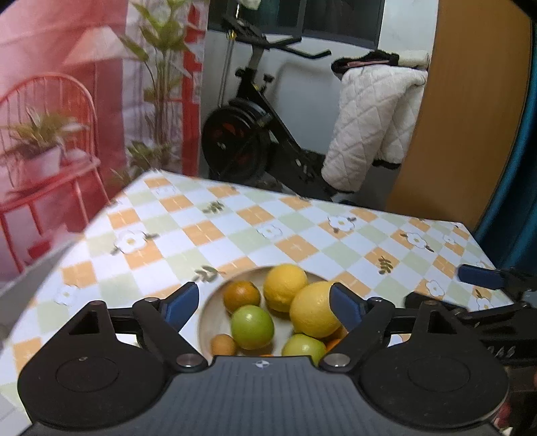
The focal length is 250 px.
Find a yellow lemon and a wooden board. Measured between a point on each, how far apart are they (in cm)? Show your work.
Yellow lemon: pixel (286, 279), depth ≈ 28.0 cm
Wooden board: pixel (457, 146), depth ≈ 51.8 cm
Difference across the image ≈ 59.4 cm
Depth difference = 51.8 - 28.0 = 23.8 cm
Distance = √(difference across the image² + depth difference²) = √(59.4² + 23.8²) = 64.0 cm
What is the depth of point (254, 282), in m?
0.323
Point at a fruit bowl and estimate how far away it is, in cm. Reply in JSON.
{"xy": [213, 321], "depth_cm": 27.0}
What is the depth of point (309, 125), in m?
1.348
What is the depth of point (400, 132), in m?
0.747
